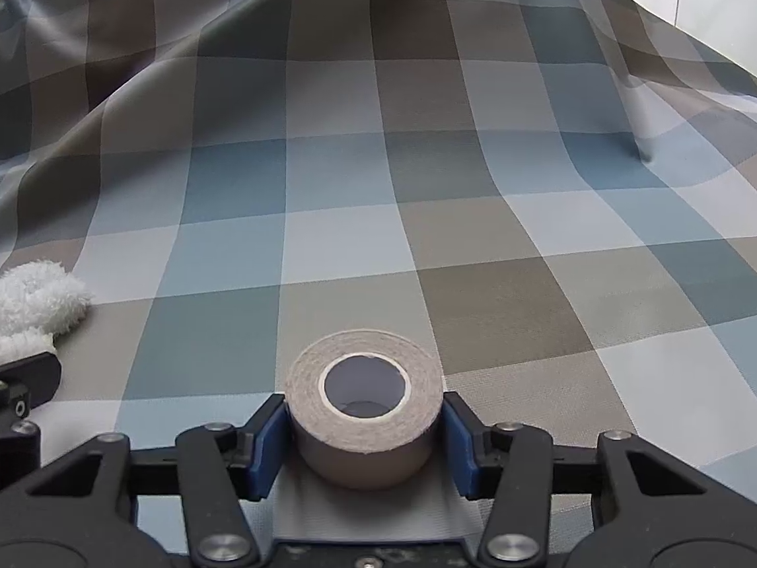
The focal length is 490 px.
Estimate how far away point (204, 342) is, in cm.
19.3
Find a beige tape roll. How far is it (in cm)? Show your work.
Position in the image: (364, 394)
Endpoints: (364, 330), (364, 489)
Apparent size = 489 − 330 = 159 px
Physical size ≈ 4.9 cm
Distance from the camera = focal length × physical size / apparent size = 490 × 4.9 / 159 = 15.1 cm
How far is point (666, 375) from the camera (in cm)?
16.6
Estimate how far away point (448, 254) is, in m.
0.23
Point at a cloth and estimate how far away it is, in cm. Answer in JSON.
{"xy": [279, 123], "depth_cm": 30.3}
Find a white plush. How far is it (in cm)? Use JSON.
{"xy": [15, 317], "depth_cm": 17.0}
